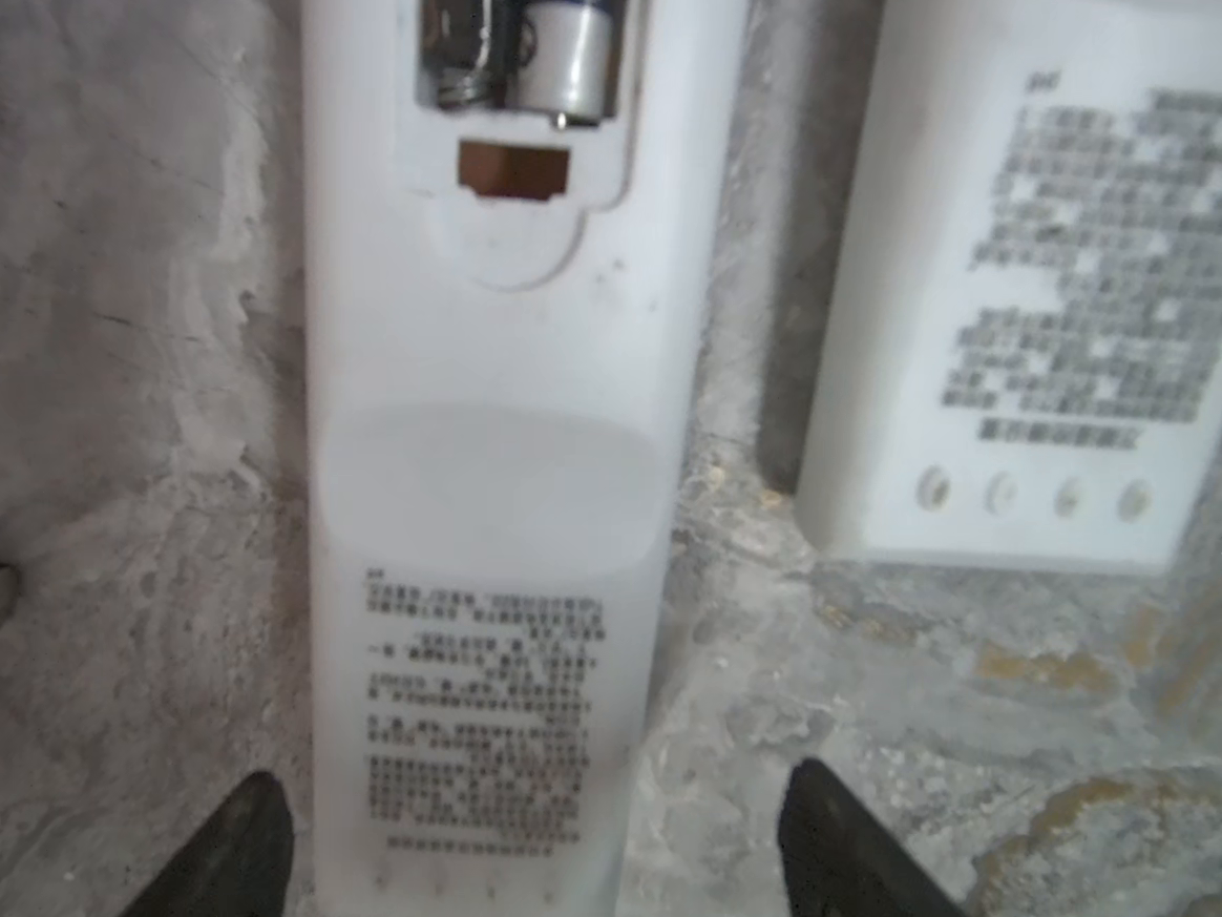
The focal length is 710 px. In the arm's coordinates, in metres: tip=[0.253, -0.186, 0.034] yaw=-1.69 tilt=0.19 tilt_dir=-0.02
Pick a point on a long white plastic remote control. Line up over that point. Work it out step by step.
Long white plastic remote control: at (494, 428)
Going straight down, the gripper lands at: (527, 769)
Offset right in the picture ≈ -0.004 m
Offset up in the picture ≈ 0.049 m
Picture right, in the arm's axes = (cos(yaw), sin(yaw)) = (cos(-1.69), sin(-1.69)) = (-0.119, -0.993)
Picture up, in the arm's axes = (-sin(yaw), cos(yaw)) = (0.993, -0.119)
Move = offset right × picture right + offset up × picture up = -0.004 × (-0.119, -0.993) + 0.049 × (0.993, -0.119) = (0.049, -0.002) m
New position = tip + move = (0.253, -0.186) + (0.049, -0.002) = (0.302, -0.188) m
Length of the move = √(0.049² + (-0.002)²) = 0.049 m
Already lined up (within 0.02 m)? 0.049 ≥ 0.02, so no
